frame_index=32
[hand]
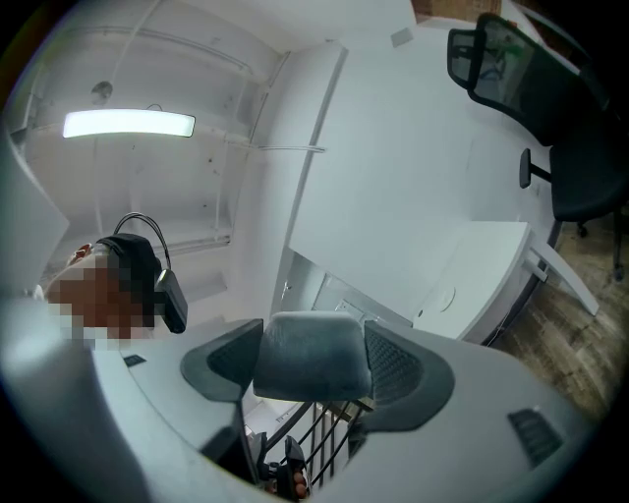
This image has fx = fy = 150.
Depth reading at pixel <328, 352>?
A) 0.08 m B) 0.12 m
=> A
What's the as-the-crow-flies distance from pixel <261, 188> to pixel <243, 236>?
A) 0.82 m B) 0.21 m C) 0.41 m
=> A
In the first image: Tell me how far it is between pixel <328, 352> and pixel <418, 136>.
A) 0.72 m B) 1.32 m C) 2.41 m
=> B
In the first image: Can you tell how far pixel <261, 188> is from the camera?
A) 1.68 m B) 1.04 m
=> A
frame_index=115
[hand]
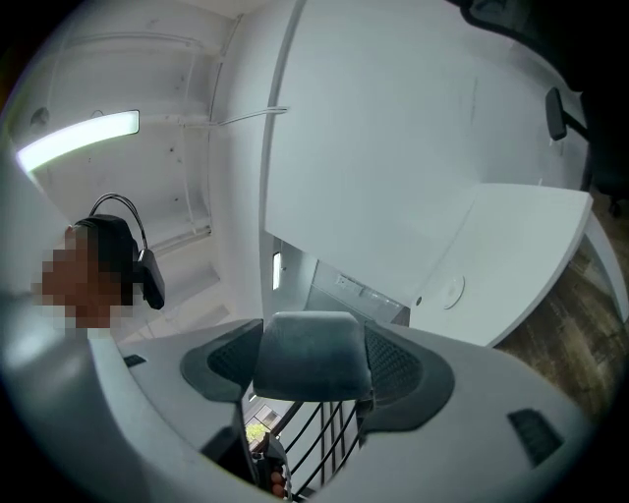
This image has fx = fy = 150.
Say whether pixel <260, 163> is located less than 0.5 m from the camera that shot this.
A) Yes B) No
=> B
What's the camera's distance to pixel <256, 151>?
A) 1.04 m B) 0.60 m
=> A
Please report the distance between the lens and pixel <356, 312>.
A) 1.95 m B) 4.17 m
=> B
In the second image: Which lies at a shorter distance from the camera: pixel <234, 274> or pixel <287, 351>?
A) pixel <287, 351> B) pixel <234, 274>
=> A
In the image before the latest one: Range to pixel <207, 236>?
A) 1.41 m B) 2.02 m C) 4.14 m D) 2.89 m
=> B
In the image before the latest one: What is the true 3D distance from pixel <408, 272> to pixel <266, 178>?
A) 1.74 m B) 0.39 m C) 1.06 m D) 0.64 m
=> A
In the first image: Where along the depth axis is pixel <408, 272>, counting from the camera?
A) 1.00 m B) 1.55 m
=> A
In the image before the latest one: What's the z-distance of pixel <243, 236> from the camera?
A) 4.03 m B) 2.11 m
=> B
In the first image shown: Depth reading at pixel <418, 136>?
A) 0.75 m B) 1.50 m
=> A
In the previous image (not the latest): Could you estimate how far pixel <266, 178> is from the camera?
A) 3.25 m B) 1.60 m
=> B
